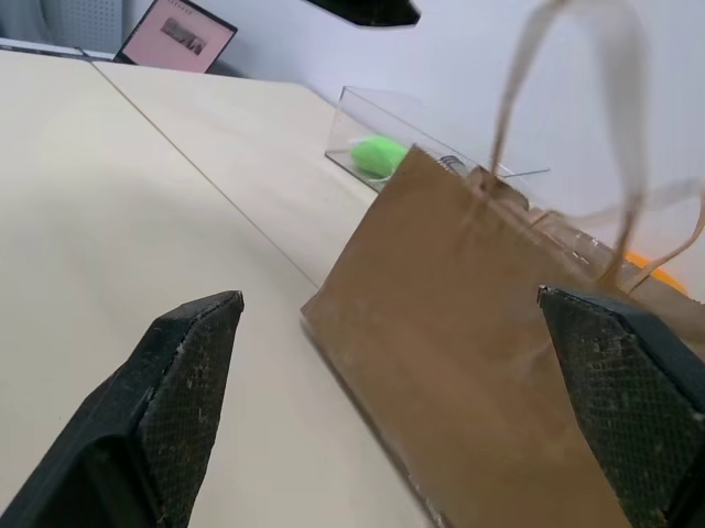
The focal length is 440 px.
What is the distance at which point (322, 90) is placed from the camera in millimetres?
843

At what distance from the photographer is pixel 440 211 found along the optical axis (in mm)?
236

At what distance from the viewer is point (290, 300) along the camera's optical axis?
1.057ft

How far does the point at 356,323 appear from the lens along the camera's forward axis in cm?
26.9

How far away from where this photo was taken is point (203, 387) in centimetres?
7.7

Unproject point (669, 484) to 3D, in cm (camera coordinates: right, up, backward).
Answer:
(4.6, -3.2, -6.2)

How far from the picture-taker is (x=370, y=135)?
1.949ft

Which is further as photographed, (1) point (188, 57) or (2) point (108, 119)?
(1) point (188, 57)

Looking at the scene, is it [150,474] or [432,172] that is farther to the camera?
[432,172]

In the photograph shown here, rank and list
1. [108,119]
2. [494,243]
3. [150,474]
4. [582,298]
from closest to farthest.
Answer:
1. [150,474]
2. [582,298]
3. [494,243]
4. [108,119]

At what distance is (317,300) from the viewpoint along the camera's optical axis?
0.293 meters

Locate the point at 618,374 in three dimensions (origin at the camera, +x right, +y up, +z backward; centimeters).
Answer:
(4.6, -1.9, -7.3)

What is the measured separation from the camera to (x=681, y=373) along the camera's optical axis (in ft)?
0.206

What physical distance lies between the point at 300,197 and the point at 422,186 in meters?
0.243

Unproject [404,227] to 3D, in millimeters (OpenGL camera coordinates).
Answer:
(32, 20, -250)

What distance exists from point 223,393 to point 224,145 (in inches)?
18.38

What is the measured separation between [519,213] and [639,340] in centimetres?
15.4

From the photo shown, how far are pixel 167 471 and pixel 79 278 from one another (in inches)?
9.96

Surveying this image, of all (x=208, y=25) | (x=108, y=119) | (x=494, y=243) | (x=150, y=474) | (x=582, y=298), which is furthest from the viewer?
(x=208, y=25)

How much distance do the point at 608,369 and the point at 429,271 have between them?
0.536 ft

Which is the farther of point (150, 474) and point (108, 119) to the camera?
point (108, 119)

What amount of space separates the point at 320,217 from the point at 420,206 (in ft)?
0.702

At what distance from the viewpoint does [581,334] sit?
85mm
